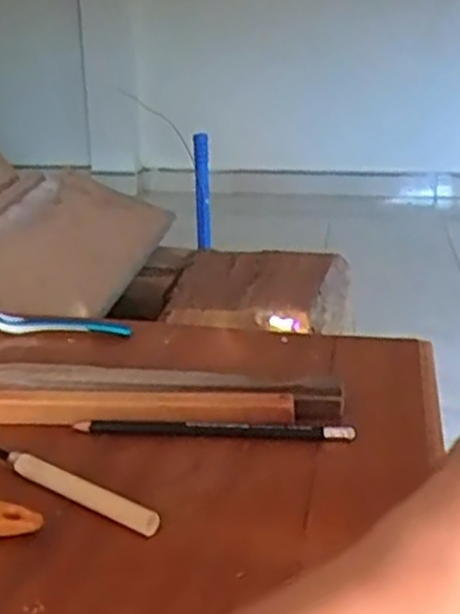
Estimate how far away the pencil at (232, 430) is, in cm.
49.2
